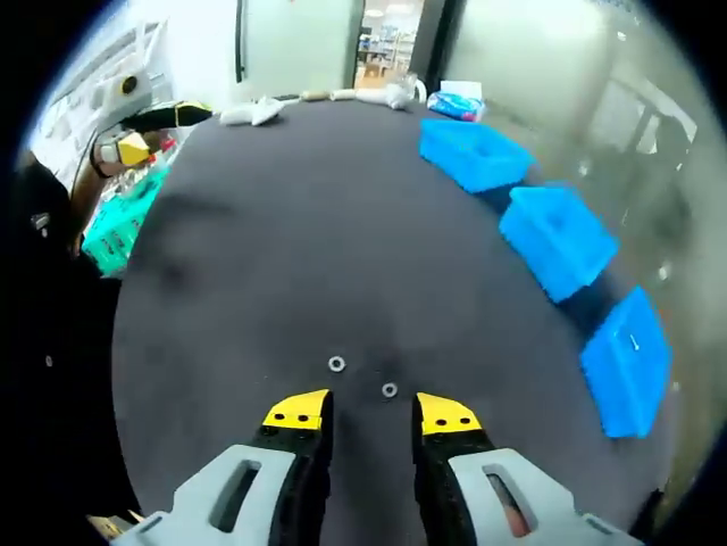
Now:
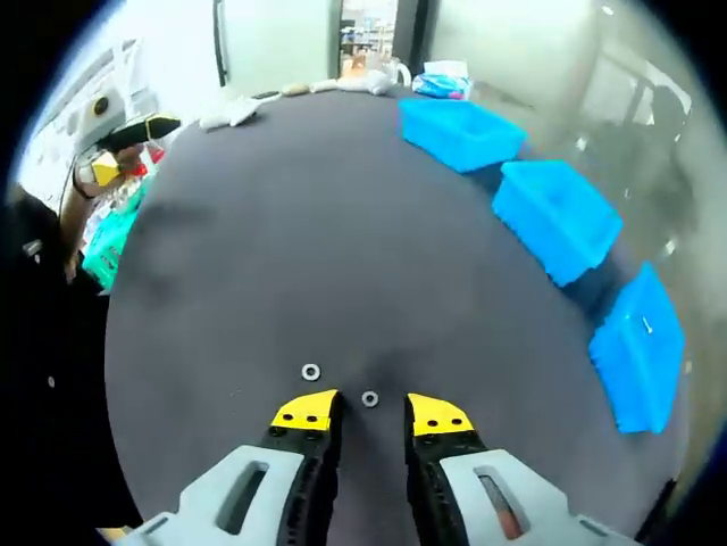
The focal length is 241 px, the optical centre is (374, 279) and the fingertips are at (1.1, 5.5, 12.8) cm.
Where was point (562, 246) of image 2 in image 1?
[560, 266]
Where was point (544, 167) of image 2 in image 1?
[549, 193]
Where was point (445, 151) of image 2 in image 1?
[459, 171]
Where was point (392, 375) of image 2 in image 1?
[403, 374]
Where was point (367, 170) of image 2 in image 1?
[386, 183]
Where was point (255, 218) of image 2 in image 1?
[276, 219]
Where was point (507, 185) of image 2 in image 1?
[514, 209]
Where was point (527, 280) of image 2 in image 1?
[527, 296]
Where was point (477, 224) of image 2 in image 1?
[485, 242]
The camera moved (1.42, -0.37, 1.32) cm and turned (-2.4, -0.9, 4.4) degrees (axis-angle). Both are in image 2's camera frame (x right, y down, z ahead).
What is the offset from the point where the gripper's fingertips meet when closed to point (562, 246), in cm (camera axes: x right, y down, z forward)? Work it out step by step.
Same point in image 1: (560, 266)
Lens distortion: too large to triangulate
Depth by eye ~ 15.4 cm
Right of the camera ~ 15.7 cm
Down from the camera ~ -2.8 cm
From the fingertips = (right, down, depth) - fingertips = (15.7, -2.8, 15.4) - (1.1, 5.5, 12.8) = (14.6, -8.3, 2.6) cm
Between the fingers? no
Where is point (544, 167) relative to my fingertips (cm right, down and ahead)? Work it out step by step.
Same point in image 1: (549, 193)
Lens distortion: too large to triangulate
Depth by eye ~ 19.9 cm
Right of the camera ~ 19.2 cm
Down from the camera ~ -12.7 cm
From the fingertips = (right, down, depth) - fingertips = (19.2, -12.7, 19.9) - (1.1, 5.5, 12.8) = (18.1, -18.2, 7.1) cm
Between the fingers? no
